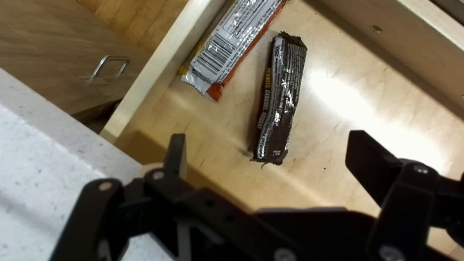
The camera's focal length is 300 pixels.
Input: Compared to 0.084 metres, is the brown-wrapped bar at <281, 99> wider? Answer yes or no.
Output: No
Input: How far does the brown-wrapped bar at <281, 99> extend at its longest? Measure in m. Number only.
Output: 0.120
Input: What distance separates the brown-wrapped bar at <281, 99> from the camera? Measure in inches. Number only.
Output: 10.7
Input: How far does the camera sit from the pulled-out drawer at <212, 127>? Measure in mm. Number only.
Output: 308
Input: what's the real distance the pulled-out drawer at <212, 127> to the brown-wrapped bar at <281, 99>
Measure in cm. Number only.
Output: 7.8
